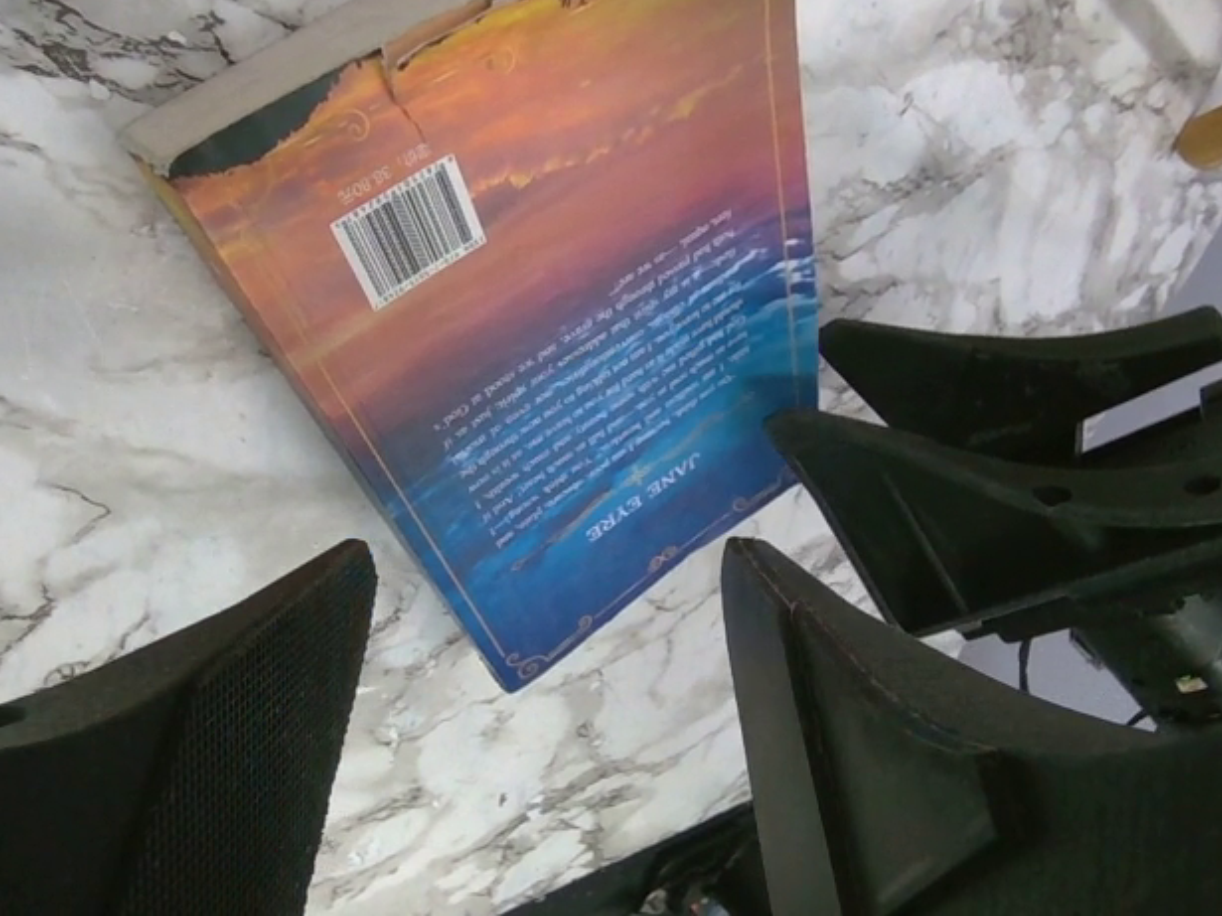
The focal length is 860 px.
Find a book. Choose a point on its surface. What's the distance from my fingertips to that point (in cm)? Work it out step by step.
Where the fingertips would meet: at (546, 557), depth ≈ 14.9 cm
Book: at (483, 185), depth ≈ 18.8 cm
Forward = object depth - fingertip depth = 18.8 - 14.9 = 3.9 cm
Right of the fingertips ≈ -1.6 cm
Down from the fingertips ≈ -7.6 cm
Distance = sqrt(forward^2 + right^2 + down^2) = sqrt(3.9^2 + (-1.6)^2 + (-7.6)^2) = 8.7 cm
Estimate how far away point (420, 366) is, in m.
0.204
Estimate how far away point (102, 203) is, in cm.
16.8
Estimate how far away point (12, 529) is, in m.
0.189
